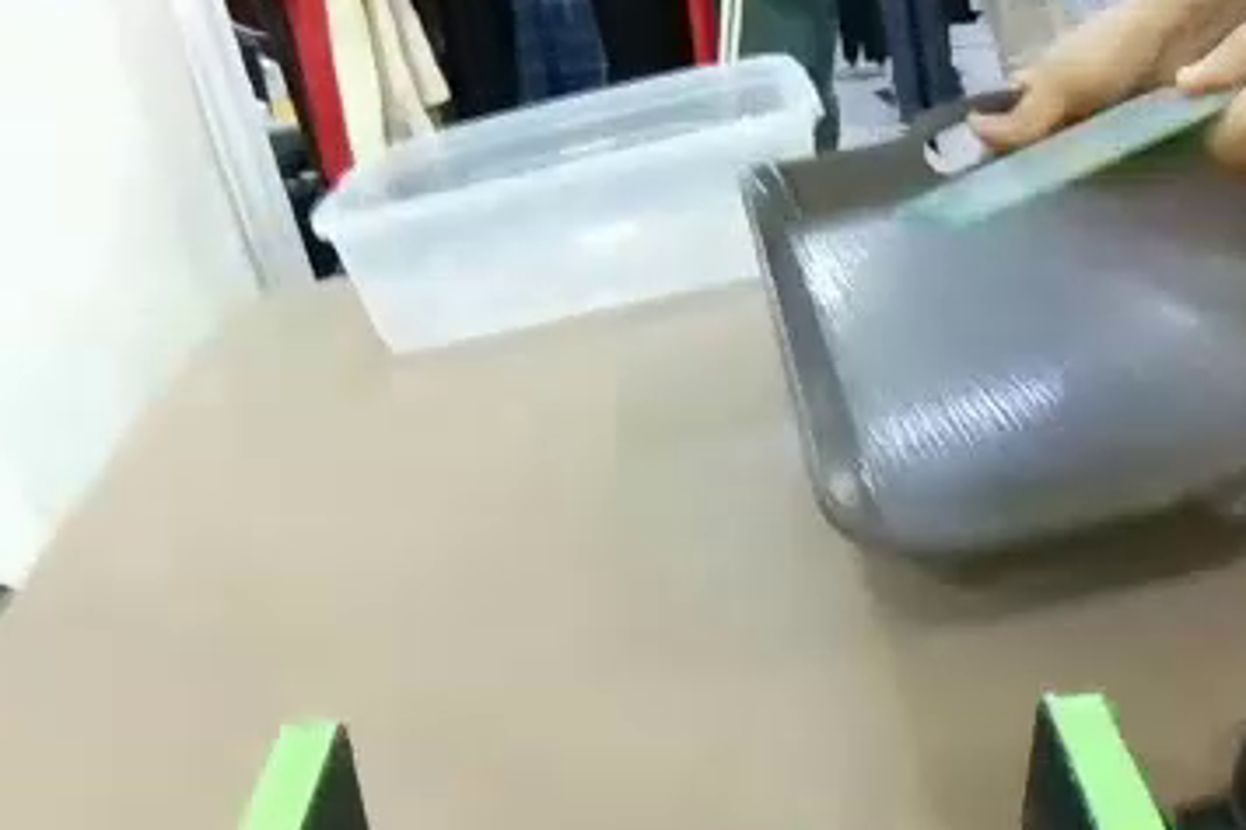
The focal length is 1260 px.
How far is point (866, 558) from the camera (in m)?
0.482
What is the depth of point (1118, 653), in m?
0.390
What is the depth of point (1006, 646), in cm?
41.0
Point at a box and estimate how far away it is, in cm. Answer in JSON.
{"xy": [582, 204], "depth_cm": 75.0}
